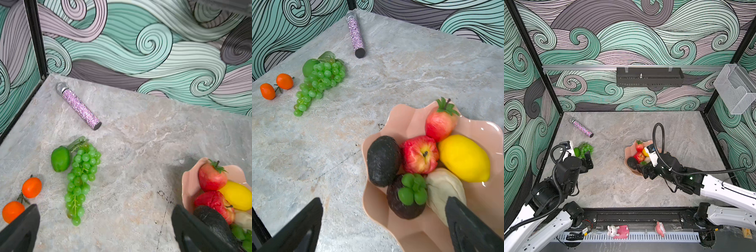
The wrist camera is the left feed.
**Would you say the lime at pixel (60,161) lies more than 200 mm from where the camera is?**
yes

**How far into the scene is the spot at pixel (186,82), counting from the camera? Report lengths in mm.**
Roughly 680 mm.

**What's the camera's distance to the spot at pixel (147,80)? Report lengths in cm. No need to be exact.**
Estimated at 67 cm.

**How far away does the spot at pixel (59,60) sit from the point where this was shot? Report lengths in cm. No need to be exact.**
About 60 cm.

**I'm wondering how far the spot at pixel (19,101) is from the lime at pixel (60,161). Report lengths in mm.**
It comes to 343 mm.

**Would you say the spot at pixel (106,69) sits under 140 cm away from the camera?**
yes

